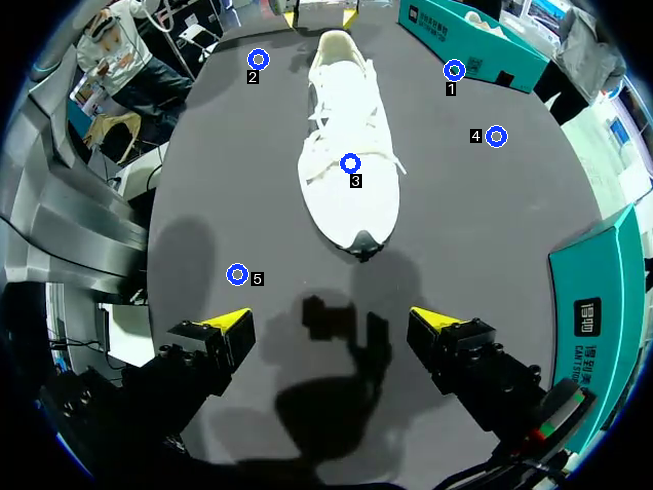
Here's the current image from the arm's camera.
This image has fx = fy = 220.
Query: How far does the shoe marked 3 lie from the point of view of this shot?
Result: 7.5 inches
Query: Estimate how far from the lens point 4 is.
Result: 10.0 inches
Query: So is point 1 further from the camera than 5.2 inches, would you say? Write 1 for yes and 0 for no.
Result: 1
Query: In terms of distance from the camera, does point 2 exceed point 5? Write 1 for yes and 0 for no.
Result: 1
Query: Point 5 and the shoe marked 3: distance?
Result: 6.9 inches
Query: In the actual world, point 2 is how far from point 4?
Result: 21.5 inches
